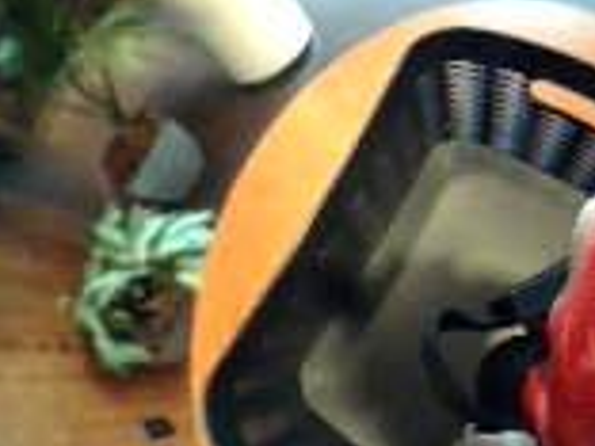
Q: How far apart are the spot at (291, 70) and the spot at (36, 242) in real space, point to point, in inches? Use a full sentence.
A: A string stretched from the spot at (291, 70) to the spot at (36, 242) would measure 71.0 inches.
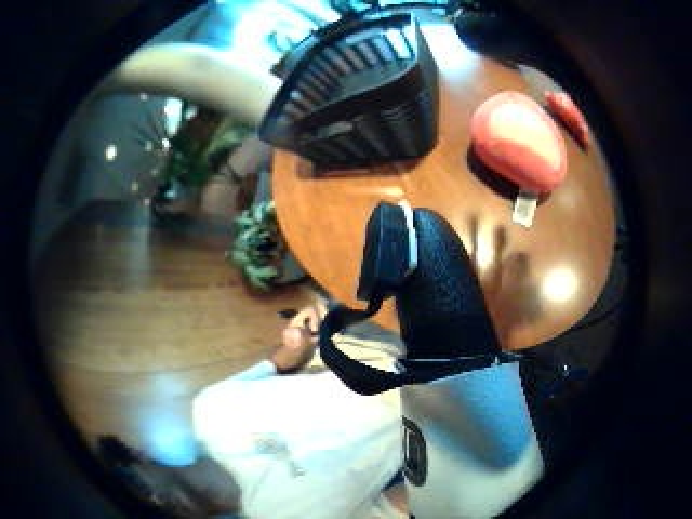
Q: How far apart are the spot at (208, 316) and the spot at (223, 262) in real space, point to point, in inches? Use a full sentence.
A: A string stretched from the spot at (208, 316) to the spot at (223, 262) would measure 28.9 inches.
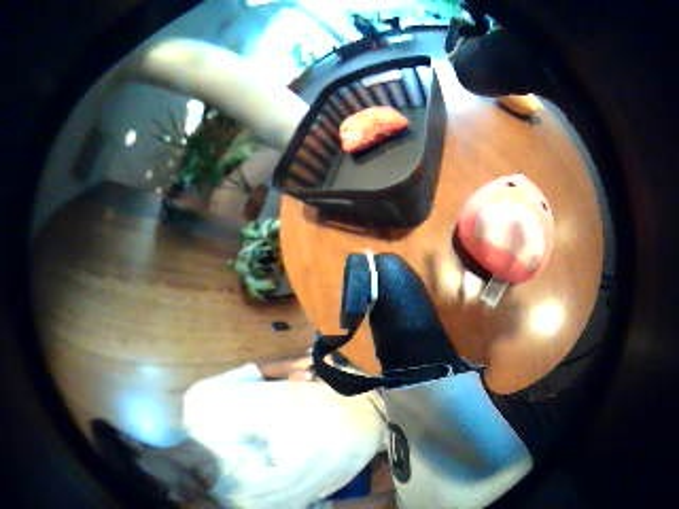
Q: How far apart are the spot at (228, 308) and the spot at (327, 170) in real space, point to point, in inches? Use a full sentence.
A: A string stretched from the spot at (228, 308) to the spot at (327, 170) would measure 37.3 inches.
